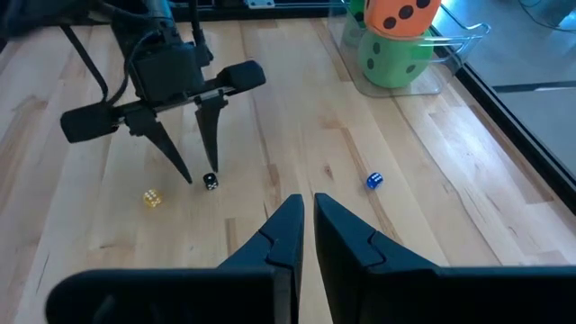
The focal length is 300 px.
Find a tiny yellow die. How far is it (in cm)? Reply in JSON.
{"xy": [153, 198], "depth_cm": 31.6}
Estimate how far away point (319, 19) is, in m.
0.585
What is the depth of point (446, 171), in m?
0.371
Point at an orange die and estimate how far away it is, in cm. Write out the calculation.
Position in the image: (399, 18)
Edges: (364, 18), (433, 18)
Apparent size = 433 − 364 = 69 px
Physical size ≈ 8.6 cm
Distance = focal length × physical size / apparent size = 300 × 8.6 / 69 = 37.4 cm
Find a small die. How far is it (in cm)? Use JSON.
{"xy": [211, 181], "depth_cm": 32.4}
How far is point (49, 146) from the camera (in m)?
0.350
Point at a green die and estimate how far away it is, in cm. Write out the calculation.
Position in the image: (392, 59)
Edges: (358, 55), (426, 67)
Apparent size = √((426 − 358)² + (67 − 55)²) = 69 px
Physical size ≈ 10.2 cm
Distance = focal length × physical size / apparent size = 300 × 10.2 / 69 = 44.3 cm
